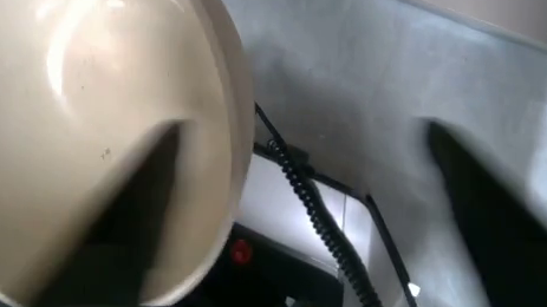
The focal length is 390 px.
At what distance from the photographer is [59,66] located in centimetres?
14.8

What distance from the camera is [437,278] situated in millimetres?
667

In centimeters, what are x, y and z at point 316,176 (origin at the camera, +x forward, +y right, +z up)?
(46.3, 5.0, -2.7)

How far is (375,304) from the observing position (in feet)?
1.462

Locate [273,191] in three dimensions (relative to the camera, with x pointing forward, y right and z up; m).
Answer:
(0.461, 0.000, -0.045)

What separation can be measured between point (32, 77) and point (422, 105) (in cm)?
61.0

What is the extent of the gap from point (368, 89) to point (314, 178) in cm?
27.7

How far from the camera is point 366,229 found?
1.484 ft

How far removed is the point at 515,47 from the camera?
0.606m

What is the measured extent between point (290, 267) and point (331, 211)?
90mm

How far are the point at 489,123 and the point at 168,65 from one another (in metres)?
0.625

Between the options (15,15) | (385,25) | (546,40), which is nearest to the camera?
(15,15)

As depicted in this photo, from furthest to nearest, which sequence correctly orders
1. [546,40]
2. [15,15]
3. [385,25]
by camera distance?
[385,25]
[546,40]
[15,15]

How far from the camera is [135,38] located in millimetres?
142

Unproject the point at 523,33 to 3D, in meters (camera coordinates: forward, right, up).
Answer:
(0.496, 0.327, 0.157)

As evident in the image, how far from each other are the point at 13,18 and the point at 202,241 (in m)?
0.103

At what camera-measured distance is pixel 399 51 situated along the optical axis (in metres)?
0.647

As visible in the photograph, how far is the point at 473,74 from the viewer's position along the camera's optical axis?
0.628 m

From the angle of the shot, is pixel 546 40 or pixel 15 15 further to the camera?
pixel 546 40

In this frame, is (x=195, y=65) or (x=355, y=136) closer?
(x=195, y=65)

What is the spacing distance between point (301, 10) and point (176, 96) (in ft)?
1.885

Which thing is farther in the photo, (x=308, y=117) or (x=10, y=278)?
(x=308, y=117)

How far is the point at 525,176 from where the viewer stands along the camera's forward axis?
0.628m
